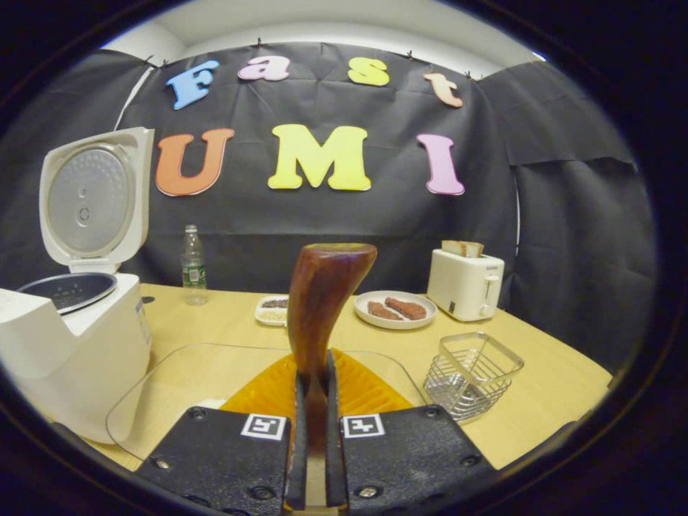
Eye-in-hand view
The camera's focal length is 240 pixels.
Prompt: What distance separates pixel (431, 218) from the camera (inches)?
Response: 33.3in

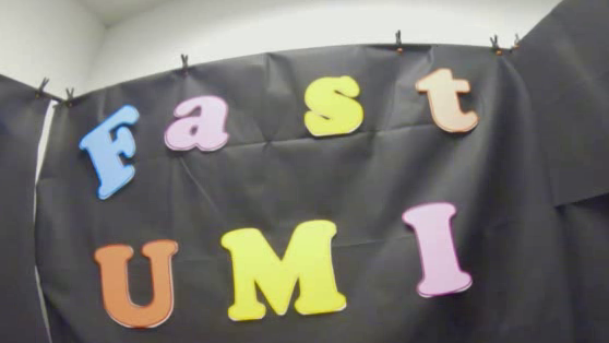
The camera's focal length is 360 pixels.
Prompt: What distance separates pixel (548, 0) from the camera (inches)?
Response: 54.0in

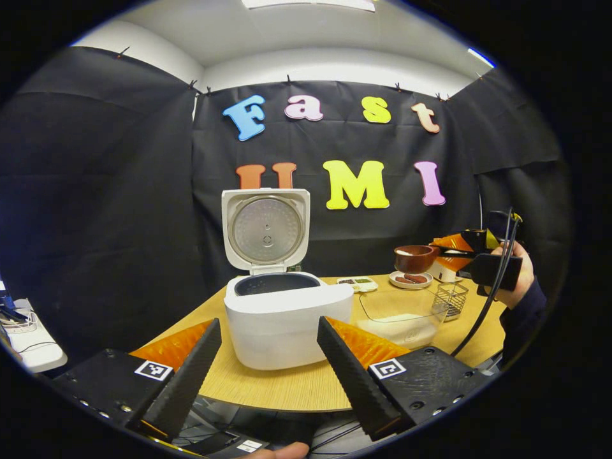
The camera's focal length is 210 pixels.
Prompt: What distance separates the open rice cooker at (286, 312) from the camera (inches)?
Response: 10.3in

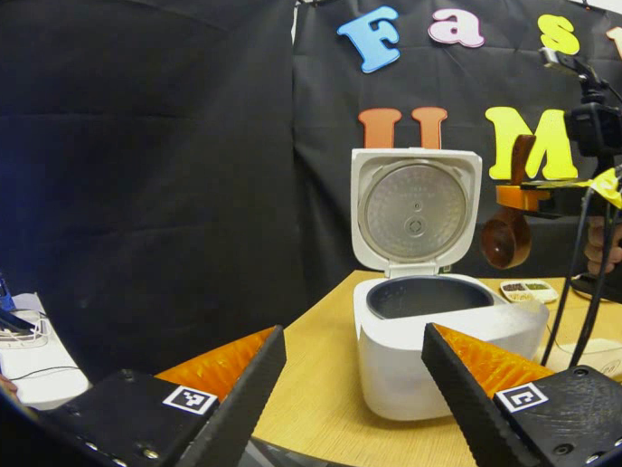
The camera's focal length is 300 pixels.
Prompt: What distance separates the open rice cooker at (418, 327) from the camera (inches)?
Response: 10.1in

